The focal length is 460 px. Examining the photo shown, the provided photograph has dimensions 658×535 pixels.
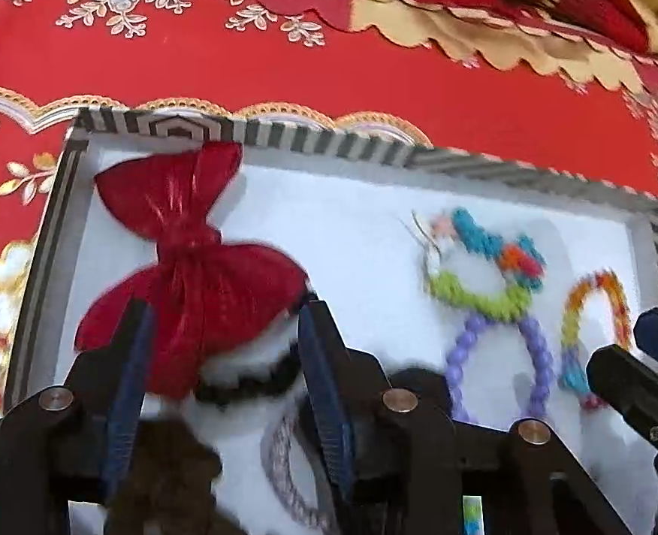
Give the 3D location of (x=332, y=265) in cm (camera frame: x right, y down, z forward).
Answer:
(0.2, -0.1, 20.5)

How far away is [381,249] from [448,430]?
0.138 metres

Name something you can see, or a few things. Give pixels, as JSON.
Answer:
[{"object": "red bow hair tie", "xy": [193, 285]}]

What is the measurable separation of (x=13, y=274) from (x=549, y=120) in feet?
1.054

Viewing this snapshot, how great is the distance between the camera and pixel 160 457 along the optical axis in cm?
14.8

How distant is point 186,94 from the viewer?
8.52 inches

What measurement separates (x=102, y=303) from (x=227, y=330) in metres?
0.047

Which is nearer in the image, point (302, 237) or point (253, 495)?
point (253, 495)

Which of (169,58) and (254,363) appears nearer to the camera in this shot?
(254,363)

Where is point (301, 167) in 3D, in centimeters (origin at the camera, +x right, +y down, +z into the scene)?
(-1.2, -4.5, 20.7)

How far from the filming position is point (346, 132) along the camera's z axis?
18.4cm

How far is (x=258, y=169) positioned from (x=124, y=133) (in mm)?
63

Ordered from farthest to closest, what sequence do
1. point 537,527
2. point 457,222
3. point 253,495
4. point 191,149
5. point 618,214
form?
point 618,214 → point 457,222 → point 191,149 → point 253,495 → point 537,527

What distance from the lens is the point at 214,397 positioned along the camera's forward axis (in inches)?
6.85

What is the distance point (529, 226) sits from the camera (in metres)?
0.237

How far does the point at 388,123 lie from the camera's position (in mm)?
239

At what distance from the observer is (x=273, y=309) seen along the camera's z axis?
163 mm

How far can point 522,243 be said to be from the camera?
0.223 m
